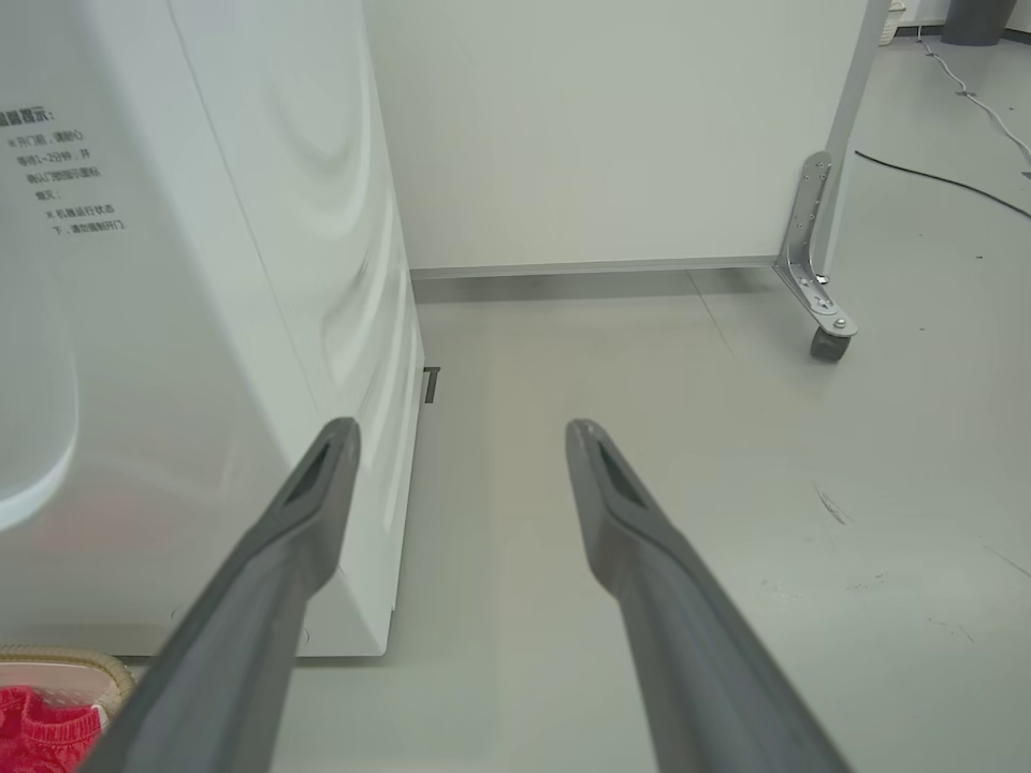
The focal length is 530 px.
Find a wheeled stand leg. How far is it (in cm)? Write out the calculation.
Location: (835, 334)
Endpoints: (799, 185), (825, 360)
Apparent span = √((825 - 799)² + (360 - 185)²) = 177 px
True span ≈ 24.2 cm
Depth = focal length · true span / apparent span = 530 · 24.2 / 177 = 72.5 cm
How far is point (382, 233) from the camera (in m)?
0.514
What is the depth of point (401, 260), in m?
0.597
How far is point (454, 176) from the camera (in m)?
0.740
